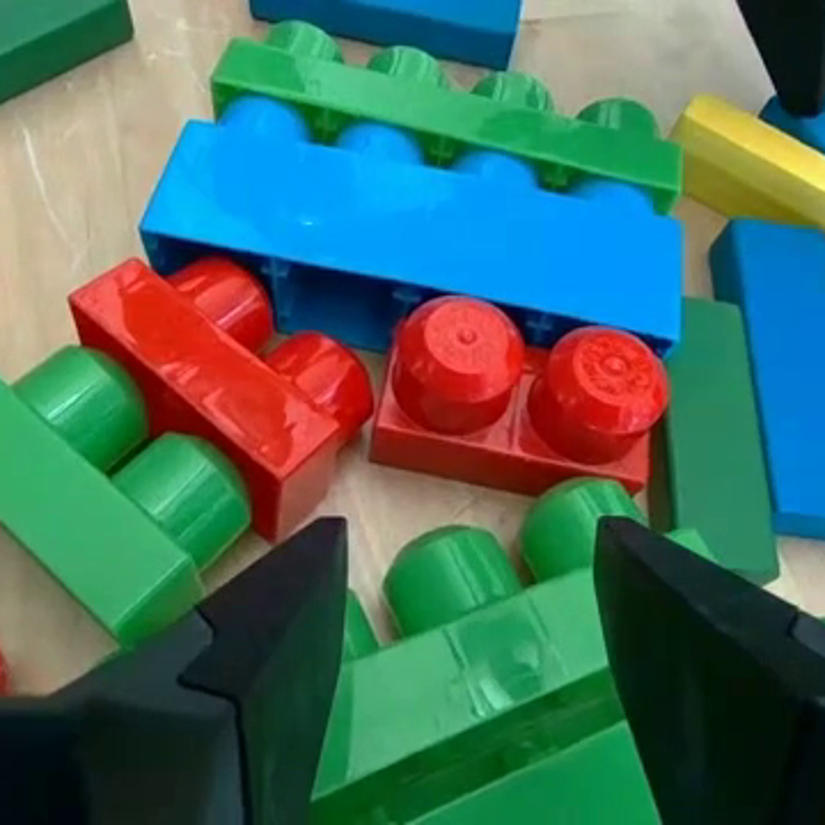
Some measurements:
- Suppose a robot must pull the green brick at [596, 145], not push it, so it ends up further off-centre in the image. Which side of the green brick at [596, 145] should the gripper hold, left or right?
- Right.
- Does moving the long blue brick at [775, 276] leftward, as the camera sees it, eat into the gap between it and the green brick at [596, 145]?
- Yes.
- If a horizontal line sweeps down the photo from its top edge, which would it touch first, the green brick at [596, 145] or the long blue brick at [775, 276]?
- The green brick.
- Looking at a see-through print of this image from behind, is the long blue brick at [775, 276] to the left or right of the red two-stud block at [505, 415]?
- Left.
